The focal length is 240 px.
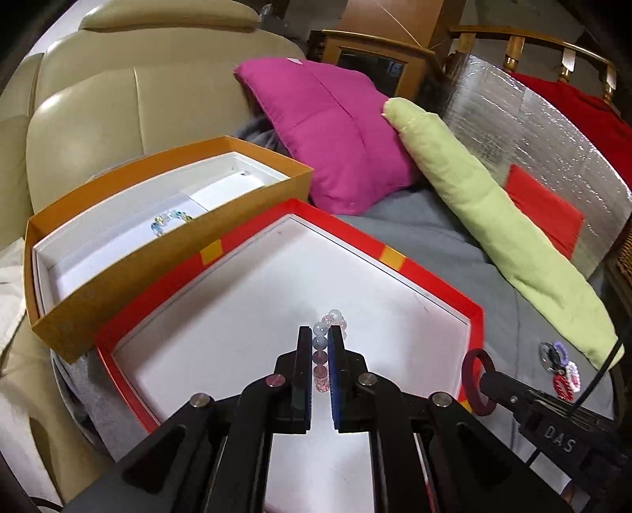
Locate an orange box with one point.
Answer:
[130,272]

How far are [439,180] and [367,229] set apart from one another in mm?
191

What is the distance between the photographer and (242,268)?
0.232 metres

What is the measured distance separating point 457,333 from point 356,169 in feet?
0.899

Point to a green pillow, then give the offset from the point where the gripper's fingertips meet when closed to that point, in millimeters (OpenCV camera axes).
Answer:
(494, 221), offset (321, -123, 211)

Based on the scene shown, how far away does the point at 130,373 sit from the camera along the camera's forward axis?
0.137 meters

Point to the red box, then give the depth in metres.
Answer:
(356, 233), 0.269 metres

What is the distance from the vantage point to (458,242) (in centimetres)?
38.2

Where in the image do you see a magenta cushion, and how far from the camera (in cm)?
(336, 134), 33.9 cm

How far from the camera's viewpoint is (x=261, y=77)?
33.6 centimetres

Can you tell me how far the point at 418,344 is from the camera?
0.683 ft

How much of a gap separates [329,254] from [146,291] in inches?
7.52

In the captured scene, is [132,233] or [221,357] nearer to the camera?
[221,357]

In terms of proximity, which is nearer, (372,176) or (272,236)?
(272,236)

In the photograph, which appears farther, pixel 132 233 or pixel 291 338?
pixel 132 233

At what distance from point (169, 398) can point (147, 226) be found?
0.204 metres

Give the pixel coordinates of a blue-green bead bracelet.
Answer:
[170,221]

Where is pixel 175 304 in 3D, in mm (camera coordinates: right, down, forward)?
(-125, 29, 189)

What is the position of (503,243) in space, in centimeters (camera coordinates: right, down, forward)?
(34.4, -5.0, 34.3)

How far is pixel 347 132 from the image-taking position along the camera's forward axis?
346 mm

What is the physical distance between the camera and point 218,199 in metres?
0.299

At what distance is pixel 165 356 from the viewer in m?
0.156
